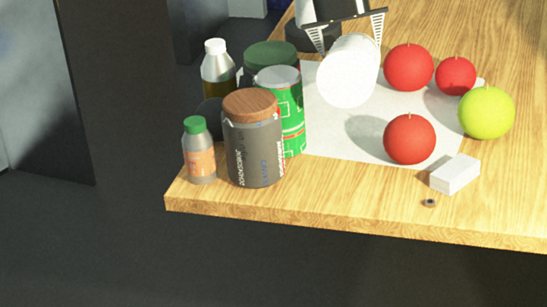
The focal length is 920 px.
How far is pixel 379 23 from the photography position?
4.300 feet

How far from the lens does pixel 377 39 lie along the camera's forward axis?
132.0 cm

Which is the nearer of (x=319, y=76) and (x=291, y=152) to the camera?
(x=319, y=76)

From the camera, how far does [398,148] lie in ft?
4.094

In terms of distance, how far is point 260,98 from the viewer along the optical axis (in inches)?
48.47

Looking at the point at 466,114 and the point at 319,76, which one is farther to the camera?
the point at 466,114

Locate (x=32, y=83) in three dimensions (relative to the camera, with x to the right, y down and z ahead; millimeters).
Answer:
(-668, -195, 2534)

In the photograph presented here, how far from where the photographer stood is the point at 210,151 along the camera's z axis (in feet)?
4.151

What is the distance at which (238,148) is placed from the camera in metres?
1.229

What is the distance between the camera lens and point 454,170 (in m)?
1.225

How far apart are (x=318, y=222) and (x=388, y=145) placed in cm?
14.7

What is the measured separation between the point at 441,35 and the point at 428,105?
0.253m

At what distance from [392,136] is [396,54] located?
0.216 metres

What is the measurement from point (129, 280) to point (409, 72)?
113.1 cm

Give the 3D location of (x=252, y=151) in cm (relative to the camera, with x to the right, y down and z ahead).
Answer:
(-2.8, -0.3, 122.6)

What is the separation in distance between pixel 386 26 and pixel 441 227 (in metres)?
0.602

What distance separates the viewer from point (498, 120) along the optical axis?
50.33 inches

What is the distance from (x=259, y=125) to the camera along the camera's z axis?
1.209 meters

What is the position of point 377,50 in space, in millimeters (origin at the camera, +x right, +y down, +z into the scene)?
(151, -150, 1334)

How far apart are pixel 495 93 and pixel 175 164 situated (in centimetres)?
156.1
